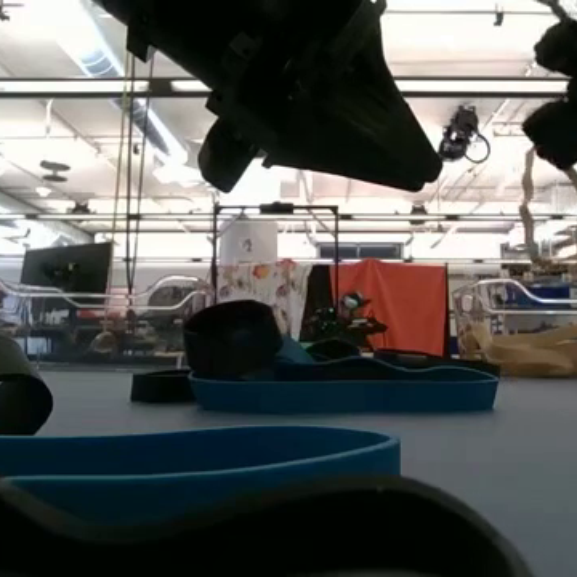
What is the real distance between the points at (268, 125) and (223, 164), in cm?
4.2
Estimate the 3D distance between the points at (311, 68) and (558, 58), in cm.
37.5
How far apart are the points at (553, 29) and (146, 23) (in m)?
0.437
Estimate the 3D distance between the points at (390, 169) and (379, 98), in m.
0.037
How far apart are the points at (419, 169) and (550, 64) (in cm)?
34.0
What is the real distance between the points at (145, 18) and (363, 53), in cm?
8.9
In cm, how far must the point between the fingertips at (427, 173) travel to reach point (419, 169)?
1.5
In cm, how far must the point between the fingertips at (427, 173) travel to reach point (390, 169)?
1.8
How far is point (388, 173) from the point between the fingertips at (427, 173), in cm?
1.9
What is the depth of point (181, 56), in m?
0.219
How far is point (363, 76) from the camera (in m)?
0.226
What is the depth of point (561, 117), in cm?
47.5
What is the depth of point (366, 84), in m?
0.226
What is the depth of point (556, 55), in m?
0.479
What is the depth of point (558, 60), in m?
0.481
